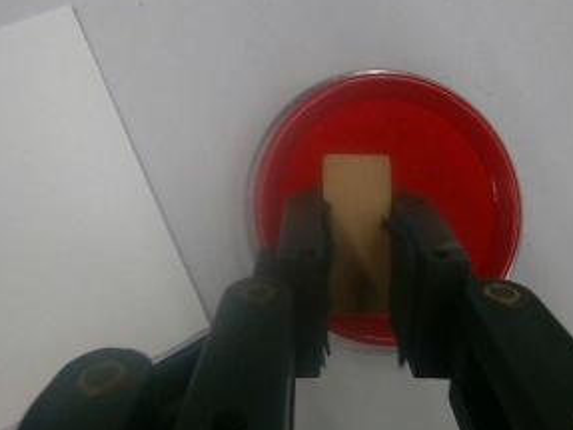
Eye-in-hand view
### Which has more distance from the camera: point (214, 109) or point (352, 335)?
point (214, 109)

### Which has more distance from the camera: point (442, 277) or the small tan block located at (356, 187)?
small tan block located at (356, 187)

### How far is the sheet located at (4, 223) from me, looking through this camera in centimeters? Just the number.
12.6

### How long would a straight line from point (132, 339) to the sheet located at (4, 223) be in centimeters? Just the number.
4.8

